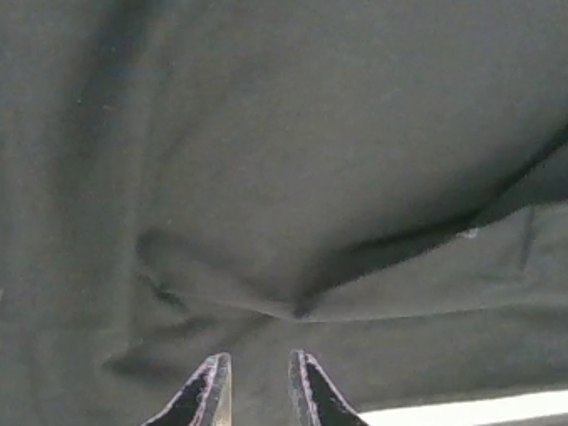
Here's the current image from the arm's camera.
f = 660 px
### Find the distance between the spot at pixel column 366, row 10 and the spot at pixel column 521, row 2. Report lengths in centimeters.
8.1

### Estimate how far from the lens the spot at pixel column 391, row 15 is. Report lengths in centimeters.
29.8

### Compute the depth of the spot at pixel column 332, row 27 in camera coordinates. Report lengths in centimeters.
29.0

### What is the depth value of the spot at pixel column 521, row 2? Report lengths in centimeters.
31.9

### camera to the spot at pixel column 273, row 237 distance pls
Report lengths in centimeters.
32.3

